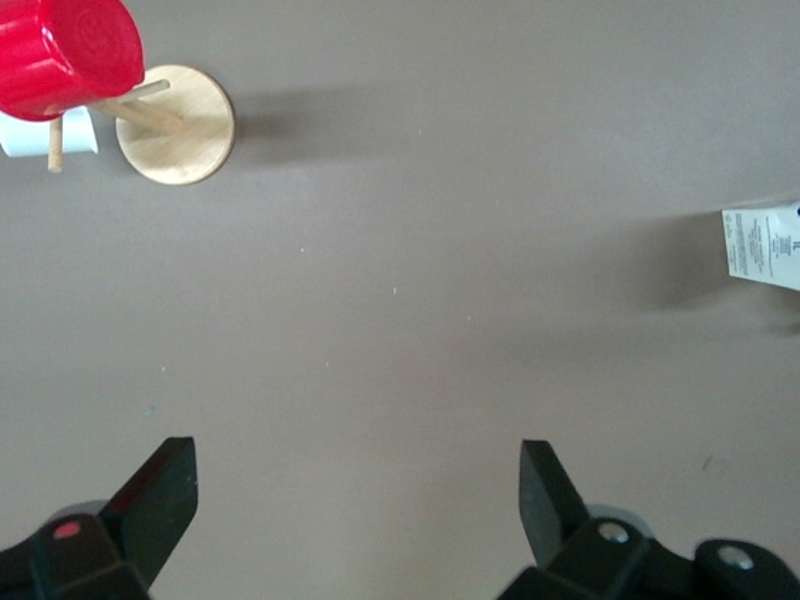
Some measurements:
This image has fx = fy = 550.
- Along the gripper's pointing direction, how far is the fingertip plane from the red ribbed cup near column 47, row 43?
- approx. 0.136 meters
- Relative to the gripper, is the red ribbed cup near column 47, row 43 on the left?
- yes
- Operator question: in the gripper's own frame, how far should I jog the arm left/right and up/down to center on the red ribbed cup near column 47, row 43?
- 0.171 meters left, 0.167 meters up
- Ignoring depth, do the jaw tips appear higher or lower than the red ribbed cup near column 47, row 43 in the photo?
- lower
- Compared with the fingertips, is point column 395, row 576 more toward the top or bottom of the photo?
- bottom
